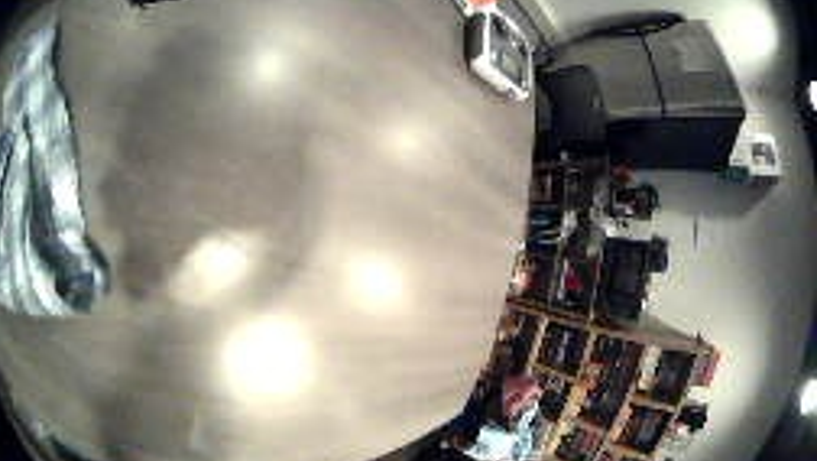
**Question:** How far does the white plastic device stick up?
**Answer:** 5.9 centimetres

